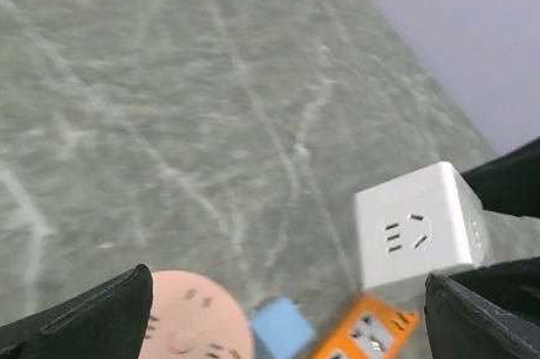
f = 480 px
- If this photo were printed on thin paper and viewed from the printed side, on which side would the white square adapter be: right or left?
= right
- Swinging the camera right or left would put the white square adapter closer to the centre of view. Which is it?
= right
